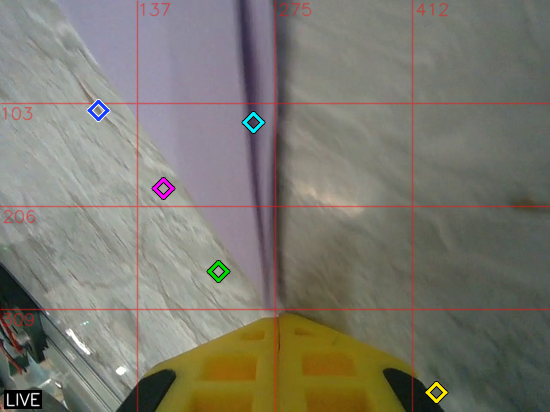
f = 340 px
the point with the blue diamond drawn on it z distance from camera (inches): 4.6
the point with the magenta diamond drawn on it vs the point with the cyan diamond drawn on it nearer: point with the cyan diamond drawn on it
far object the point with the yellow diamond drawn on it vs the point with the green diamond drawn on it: point with the green diamond drawn on it
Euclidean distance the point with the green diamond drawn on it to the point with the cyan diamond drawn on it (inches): 2.0
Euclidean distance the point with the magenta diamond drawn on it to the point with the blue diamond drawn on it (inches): 1.5
